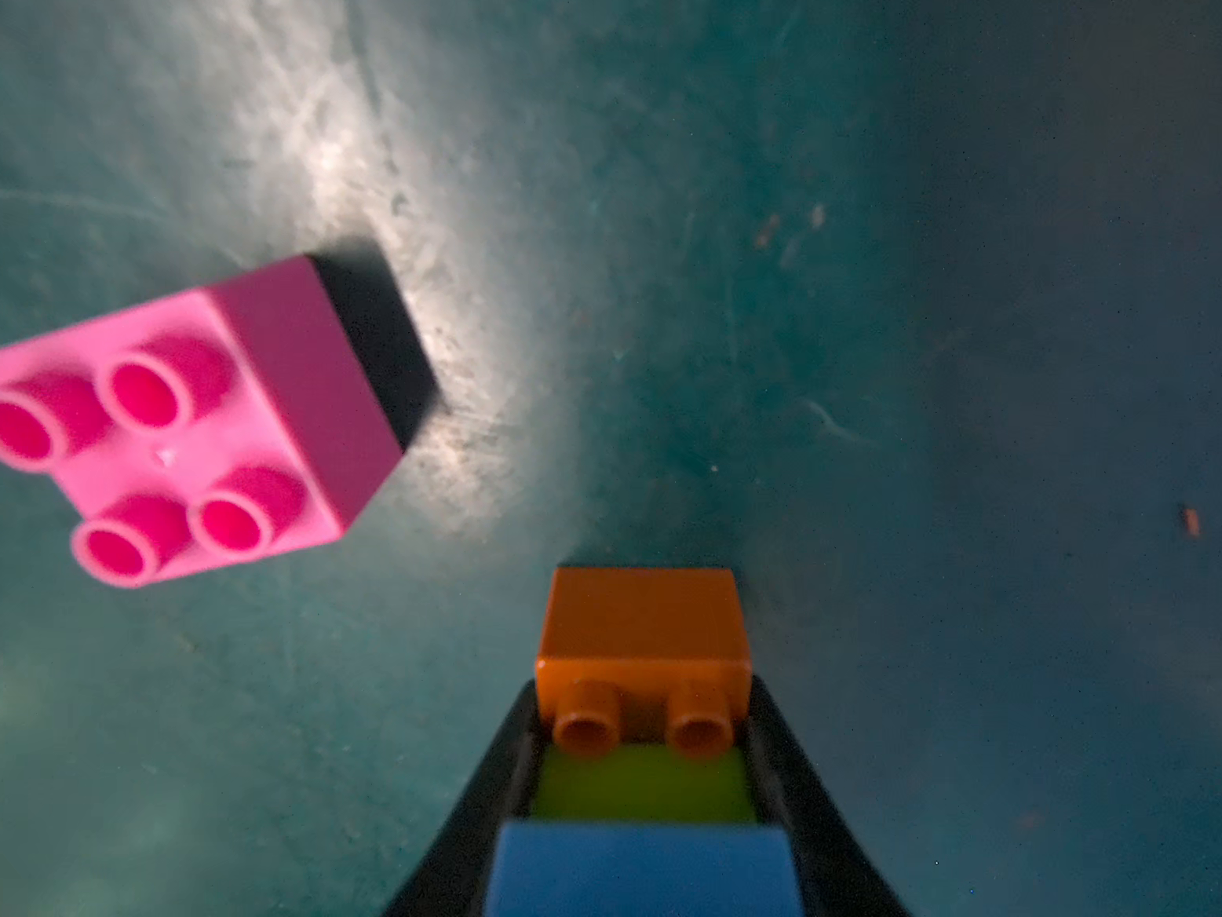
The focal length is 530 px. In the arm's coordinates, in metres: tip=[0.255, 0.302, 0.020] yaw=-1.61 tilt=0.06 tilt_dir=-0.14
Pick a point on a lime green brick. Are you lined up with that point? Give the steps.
Lime green brick: at (643, 787)
Spot straight below the gripper: (652, 683)
Error right in the picture ≈ -0.003 m
Error up in the picture ≈ 0.016 m (measured in the arm's xy plane; from this camera angle, the point appears below the landing spot)
Picture right, in the arm's axes = (cos(yaw), sin(yaw)) = (cos(-1.61), sin(-1.61)) = (-0.039, -0.999)
Picture up, in the arm's axes = (-sin(yaw), cos(yaw)) = (0.999, -0.039)
Move = error right × picture right + error up × picture up = -0.003 × (-0.039, -0.999) + 0.016 × (0.999, -0.039) = (0.016, 0.002) m
New position = tip + move = (0.255, 0.302) + (0.016, 0.002) = (0.271, 0.304) m
Distance to move = √(0.016² + 0.002²) = 0.016 m
Lined up (within 0.02 m)? 0.016 < 0.02, so yes
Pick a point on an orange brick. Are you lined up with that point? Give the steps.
Orange brick: at (639, 628)
Spot straight below the gripper: (652, 683)
Error right in the picture ≈ -0.003 m
Error up in the picture ≈ 0.028 m
Picture right, in the arm's axes = (cos(yaw), sin(yaw)) = (cos(-1.61), sin(-1.61)) = (-0.039, -0.999)
Picture up, in the arm's axes = (-sin(yaw), cos(yaw)) = (0.999, -0.039)
Move = error right × picture right + error up × picture up = -0.003 × (-0.039, -0.999) + 0.028 × (0.999, -0.039) = (0.028, 0.002) m
New position = tip + move = (0.255, 0.302) + (0.028, 0.002) = (0.283, 0.304) m
Distance to move = √(0.028² + 0.002²) = 0.028 m
Lined up (within 0.02 m)? 0.028 ≥ 0.02, so no
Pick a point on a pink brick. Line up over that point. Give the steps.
Pink brick: at (203, 415)
Spot straight below the gripper: (652, 683)
Error right in the picture ≈ -0.053 m
Error up in the picture ≈ 0.062 m
Picture right, in the arm's axes = (cos(yaw), sin(yaw)) = (cos(-1.61), sin(-1.61)) = (-0.039, -0.999)
Picture up, in the arm's axes = (-sin(yaw), cos(yaw)) = (0.999, -0.039)
Move = error right × picture right + error up × picture up = -0.053 × (-0.039, -0.999) + 0.062 × (0.999, -0.039) = (0.064, 0.051) m
New position = tip + move = (0.255, 0.302) + (0.064, 0.051) = (0.319, 0.353) m
Distance to move = √(0.064² + 0.051²) = 0.082 m
Lined up before moving (within 0.02 m)? 0.082 ≥ 0.02, so no
